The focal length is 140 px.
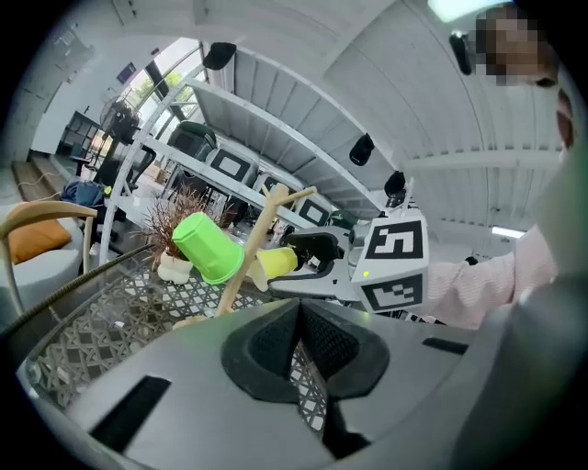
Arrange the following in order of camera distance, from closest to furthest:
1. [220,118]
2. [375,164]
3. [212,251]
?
1. [212,251]
2. [220,118]
3. [375,164]

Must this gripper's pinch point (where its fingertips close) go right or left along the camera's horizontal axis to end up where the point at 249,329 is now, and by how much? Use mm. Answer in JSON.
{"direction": "left", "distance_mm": 33}

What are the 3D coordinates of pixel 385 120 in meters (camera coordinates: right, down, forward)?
(1.231, -1.558, 1.418)

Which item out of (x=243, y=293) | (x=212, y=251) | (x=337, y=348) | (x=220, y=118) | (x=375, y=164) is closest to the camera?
(x=337, y=348)

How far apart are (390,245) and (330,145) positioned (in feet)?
4.64

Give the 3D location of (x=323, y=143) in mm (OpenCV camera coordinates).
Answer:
(268, -884, 1229)

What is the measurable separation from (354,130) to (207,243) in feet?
3.99

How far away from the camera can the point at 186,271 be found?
1.042ft

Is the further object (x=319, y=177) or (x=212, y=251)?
(x=319, y=177)

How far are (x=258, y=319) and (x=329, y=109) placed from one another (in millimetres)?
1223

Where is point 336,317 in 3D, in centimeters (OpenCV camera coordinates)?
(2.4, 5.2, 7.6)

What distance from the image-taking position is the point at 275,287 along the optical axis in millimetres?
172

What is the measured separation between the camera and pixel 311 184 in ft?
4.32

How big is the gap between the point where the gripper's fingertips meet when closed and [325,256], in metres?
0.12

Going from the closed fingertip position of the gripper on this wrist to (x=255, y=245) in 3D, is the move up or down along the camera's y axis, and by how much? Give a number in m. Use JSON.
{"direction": "up", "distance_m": 0.034}

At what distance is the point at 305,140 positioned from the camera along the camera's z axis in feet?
2.35

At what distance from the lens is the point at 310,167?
995mm

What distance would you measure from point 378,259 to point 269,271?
0.15 m

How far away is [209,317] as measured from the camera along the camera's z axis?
291mm

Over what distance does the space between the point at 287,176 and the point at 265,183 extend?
6.08 inches

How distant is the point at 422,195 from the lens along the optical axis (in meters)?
2.18

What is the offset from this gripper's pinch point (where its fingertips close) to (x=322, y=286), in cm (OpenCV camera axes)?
(2.1, 0.9, 4.0)

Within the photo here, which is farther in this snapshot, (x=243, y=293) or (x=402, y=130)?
(x=402, y=130)

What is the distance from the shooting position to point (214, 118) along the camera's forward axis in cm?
82.5

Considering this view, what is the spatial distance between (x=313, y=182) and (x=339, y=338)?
1296 mm

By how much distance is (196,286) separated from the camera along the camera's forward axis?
36.4 centimetres

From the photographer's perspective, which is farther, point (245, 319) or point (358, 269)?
point (358, 269)
